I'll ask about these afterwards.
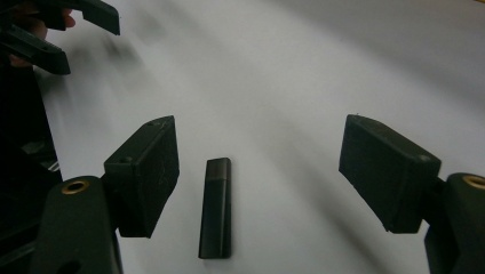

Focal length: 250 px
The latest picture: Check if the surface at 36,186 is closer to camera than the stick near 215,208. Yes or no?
no
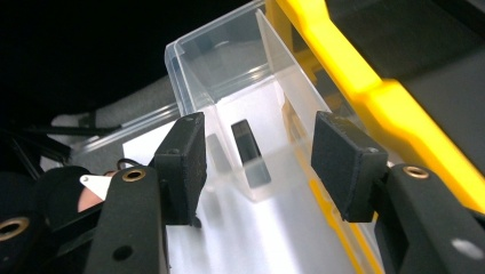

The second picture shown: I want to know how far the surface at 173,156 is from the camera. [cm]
7.6cm
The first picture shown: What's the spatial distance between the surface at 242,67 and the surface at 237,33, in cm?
4.4cm
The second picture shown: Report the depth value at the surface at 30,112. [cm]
125.6cm
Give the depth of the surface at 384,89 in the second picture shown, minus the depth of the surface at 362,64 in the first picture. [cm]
-5.1cm
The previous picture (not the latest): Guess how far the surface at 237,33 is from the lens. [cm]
22.5cm
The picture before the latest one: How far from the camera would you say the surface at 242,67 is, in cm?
20.3cm
